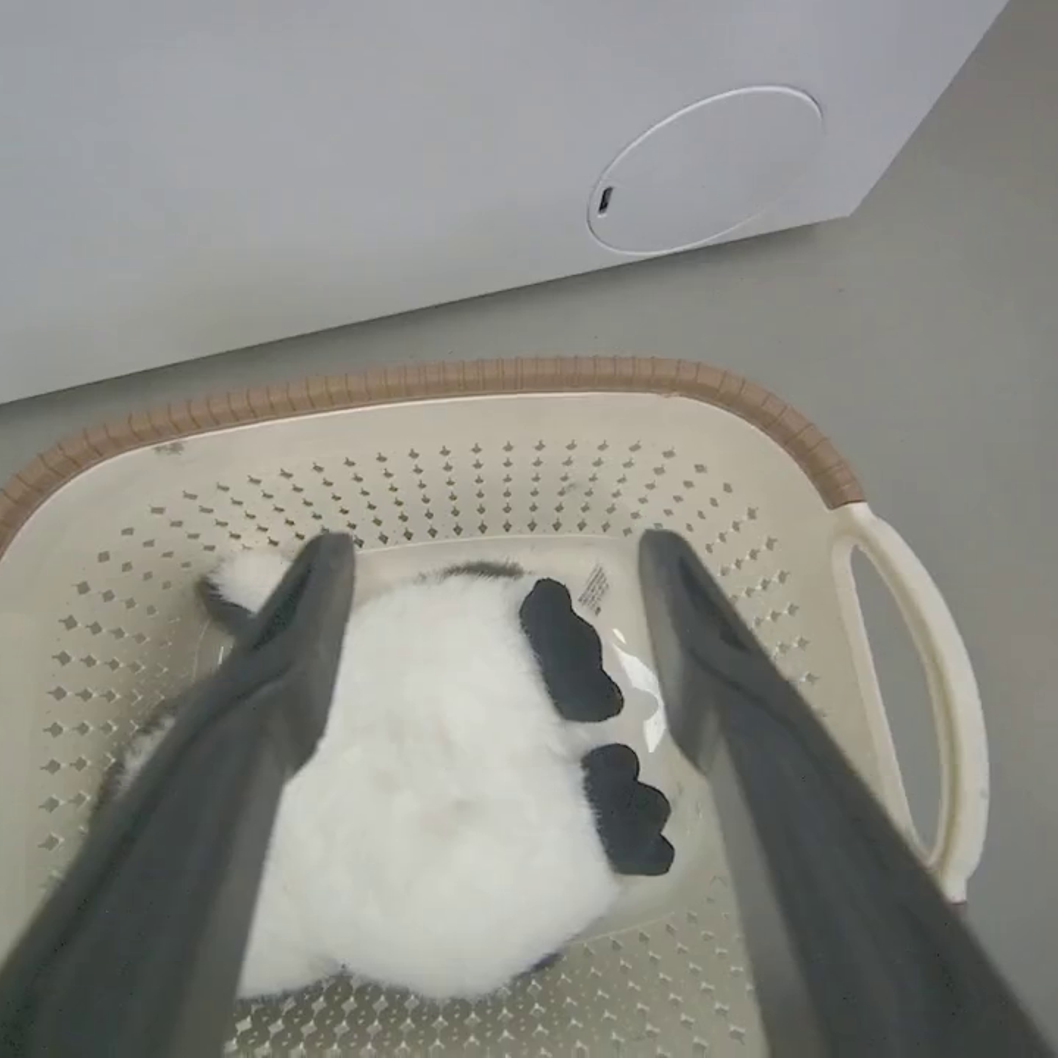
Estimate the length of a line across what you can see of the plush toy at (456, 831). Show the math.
Actual size ≈ 14.5 cm
Endpoints: (455, 997), (458, 565)
Size in the image = √((458 - 455)² + (997 - 565)²) = 432 px
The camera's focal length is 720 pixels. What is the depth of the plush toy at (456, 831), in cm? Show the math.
Distance from the camera = focal length × actual size / size in the image = 720 × 14.5 / 432 = 24.2 cm
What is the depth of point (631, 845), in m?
0.241
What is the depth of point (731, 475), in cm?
26.7
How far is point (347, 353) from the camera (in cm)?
40.8
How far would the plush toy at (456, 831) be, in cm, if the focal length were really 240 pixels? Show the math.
Distance from the camera = focal length × actual size / size in the image = 240 × 14.5 / 432 = 8.1 cm
